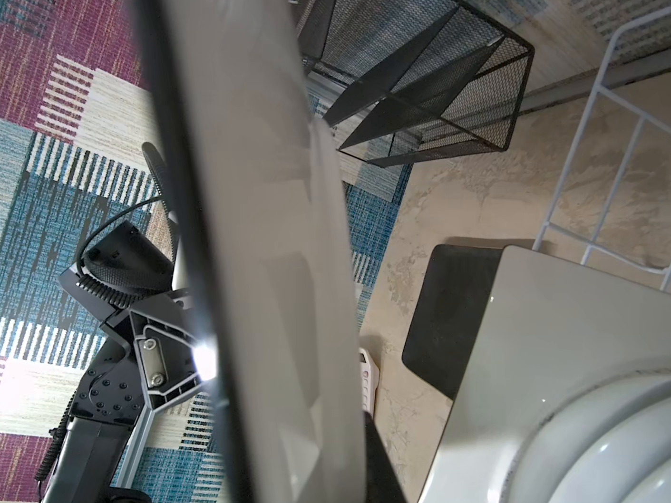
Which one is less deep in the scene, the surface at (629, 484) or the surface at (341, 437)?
the surface at (341, 437)
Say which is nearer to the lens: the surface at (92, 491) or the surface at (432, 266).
the surface at (92, 491)
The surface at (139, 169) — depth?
around 63.5 cm
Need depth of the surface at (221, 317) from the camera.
around 5.6 cm
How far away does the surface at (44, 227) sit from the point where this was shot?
around 59.6 cm
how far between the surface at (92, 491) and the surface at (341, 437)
around 35.4 cm
